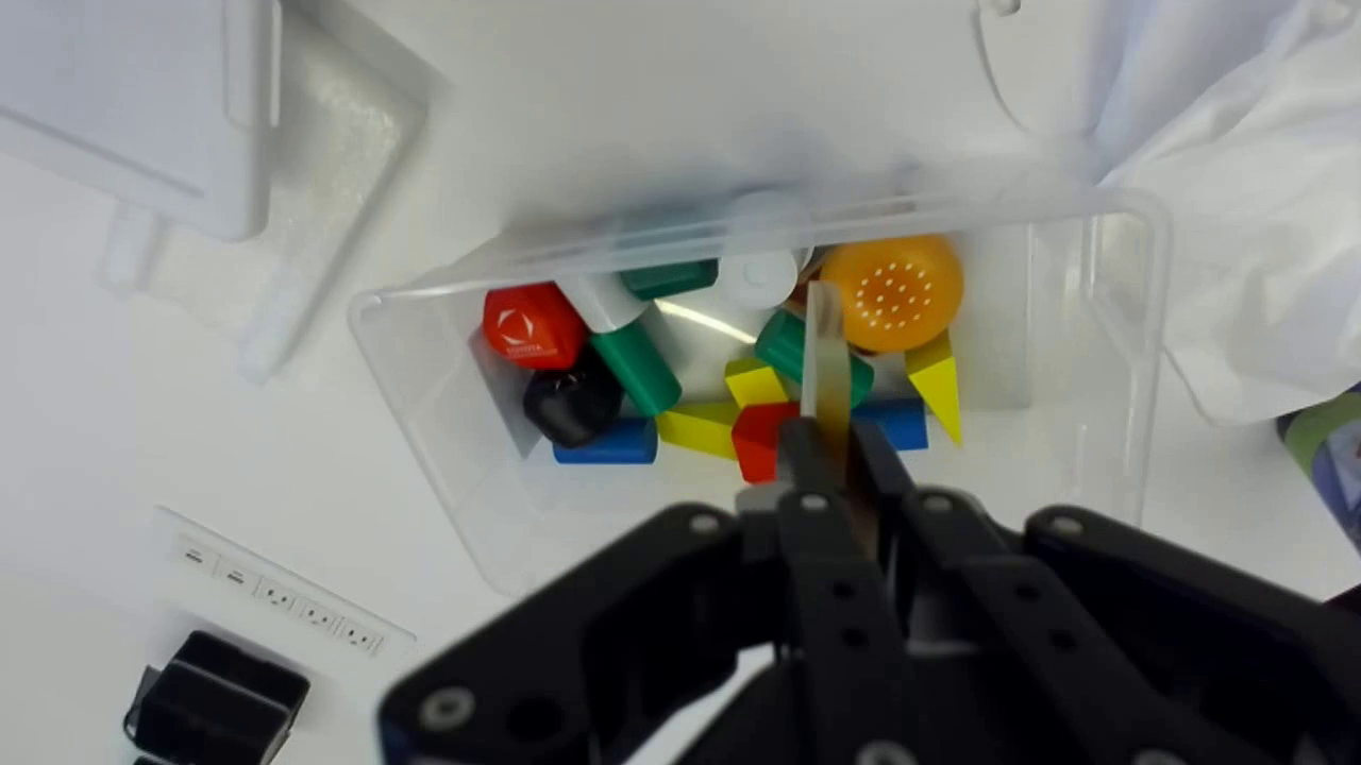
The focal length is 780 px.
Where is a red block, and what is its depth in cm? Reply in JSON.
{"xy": [532, 322], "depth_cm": 39.3}
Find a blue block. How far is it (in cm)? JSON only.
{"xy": [625, 444], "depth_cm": 44.3}
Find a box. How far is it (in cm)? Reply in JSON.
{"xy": [1056, 330], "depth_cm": 40.3}
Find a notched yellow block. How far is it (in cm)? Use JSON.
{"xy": [692, 423], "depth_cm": 44.8}
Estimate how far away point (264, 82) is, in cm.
35.1
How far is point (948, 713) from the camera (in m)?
0.086
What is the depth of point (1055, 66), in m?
0.336
